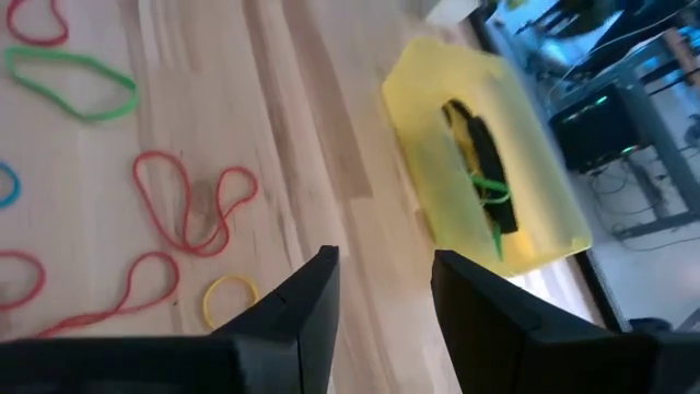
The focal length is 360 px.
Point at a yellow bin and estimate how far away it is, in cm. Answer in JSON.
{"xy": [443, 71], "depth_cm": 42.9}
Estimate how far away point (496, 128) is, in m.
0.48
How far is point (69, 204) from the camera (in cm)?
20.2
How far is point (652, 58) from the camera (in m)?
2.46
